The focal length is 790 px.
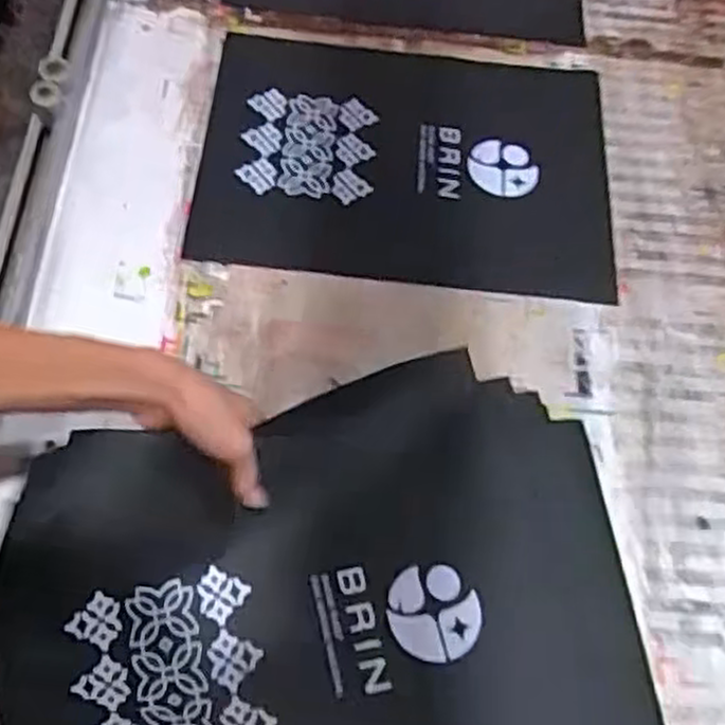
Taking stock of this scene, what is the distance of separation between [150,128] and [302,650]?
1.789 feet

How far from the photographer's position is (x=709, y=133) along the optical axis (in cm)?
91.7

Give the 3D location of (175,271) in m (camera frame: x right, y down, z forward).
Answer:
(-0.182, -0.088, 0.750)

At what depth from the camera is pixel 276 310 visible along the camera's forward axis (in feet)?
2.46

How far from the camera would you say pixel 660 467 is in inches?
28.64

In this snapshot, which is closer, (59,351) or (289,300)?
(59,351)

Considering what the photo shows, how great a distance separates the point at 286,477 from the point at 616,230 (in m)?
0.44

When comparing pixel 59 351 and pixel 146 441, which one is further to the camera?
pixel 146 441

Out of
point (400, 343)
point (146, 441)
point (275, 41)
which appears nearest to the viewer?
point (146, 441)

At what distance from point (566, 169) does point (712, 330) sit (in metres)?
0.22

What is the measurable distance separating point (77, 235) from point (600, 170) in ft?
1.80

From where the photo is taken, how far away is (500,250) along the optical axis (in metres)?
0.80

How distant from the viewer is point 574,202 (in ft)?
2.76

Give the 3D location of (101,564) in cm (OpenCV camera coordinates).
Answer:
(-19.7, 15.1, 58.2)

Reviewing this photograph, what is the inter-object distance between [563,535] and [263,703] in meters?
0.28

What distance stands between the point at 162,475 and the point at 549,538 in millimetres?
320

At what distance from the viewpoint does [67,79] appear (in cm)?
76.1

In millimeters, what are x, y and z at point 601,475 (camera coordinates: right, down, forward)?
(208, 99, 712)

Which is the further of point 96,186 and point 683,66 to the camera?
point 683,66

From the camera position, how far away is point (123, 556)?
0.59m

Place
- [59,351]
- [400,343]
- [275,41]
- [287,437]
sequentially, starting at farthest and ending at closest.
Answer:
[275,41]
[400,343]
[287,437]
[59,351]

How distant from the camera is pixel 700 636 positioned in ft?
2.17

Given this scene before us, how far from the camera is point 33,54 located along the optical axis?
5.981 ft
